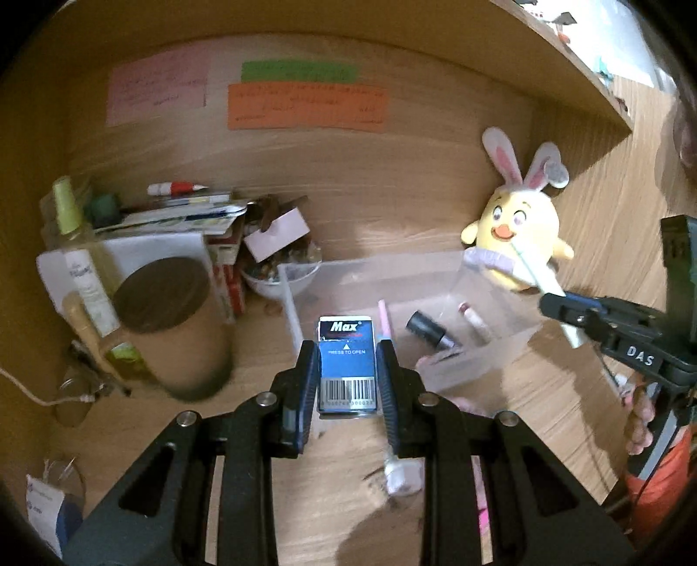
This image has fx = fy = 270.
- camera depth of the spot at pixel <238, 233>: 26.6 centimetres
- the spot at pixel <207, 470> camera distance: 5.6 centimetres
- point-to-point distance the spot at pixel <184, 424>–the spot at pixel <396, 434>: 6.3 centimetres
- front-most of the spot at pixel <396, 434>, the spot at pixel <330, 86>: the spot at pixel <396, 434>
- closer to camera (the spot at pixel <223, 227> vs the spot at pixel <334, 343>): the spot at pixel <334, 343>
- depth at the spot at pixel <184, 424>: 6.1 centimetres
